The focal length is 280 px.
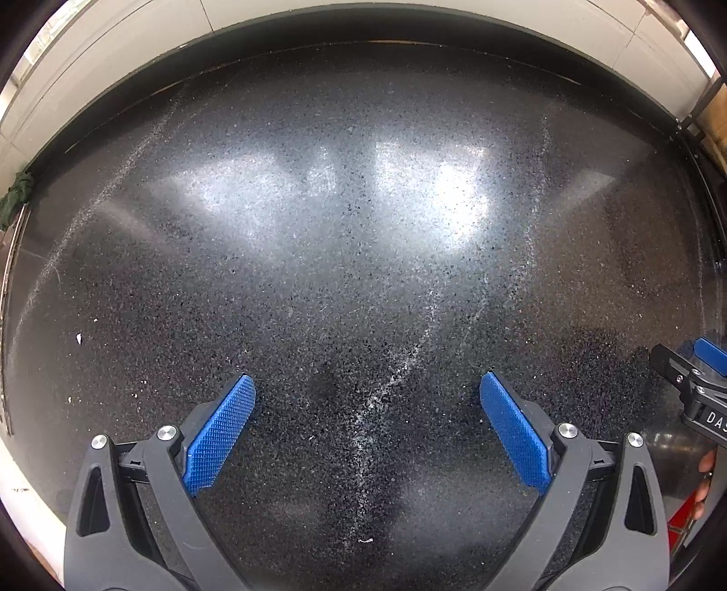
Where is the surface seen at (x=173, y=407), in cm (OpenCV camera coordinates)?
(-19.7, 11.5, 22.1)

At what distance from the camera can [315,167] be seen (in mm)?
272

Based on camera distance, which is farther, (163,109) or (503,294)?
(163,109)

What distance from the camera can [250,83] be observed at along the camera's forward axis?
313 millimetres

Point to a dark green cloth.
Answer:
(16, 200)

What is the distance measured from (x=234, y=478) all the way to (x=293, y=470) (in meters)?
0.066

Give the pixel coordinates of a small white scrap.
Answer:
[78,338]

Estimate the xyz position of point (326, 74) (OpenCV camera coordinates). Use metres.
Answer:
(-0.056, -0.323, 0.311)

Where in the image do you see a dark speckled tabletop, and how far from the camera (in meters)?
(364, 255), 0.251 meters

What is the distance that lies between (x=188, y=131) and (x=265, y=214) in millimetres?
226

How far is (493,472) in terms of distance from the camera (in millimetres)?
205

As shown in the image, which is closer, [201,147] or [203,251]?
[203,251]

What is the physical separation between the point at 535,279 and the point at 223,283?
1.017ft

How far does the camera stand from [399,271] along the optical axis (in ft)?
0.811

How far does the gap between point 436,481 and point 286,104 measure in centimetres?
46.1

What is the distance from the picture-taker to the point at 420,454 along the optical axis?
21.2cm

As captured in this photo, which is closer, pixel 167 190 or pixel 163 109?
pixel 167 190

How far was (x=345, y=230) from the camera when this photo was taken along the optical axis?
256 mm

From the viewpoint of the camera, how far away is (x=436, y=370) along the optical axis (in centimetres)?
22.8

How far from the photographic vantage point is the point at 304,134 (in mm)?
284
